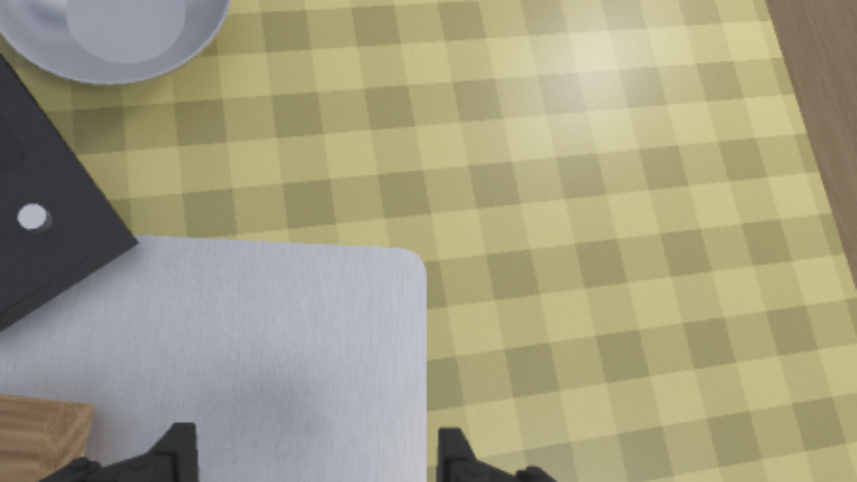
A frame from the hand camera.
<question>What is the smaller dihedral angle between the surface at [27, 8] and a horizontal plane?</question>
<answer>40 deg</answer>
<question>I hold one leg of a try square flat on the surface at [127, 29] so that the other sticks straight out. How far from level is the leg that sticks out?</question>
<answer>90 deg</answer>
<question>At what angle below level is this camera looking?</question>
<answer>70 deg</answer>
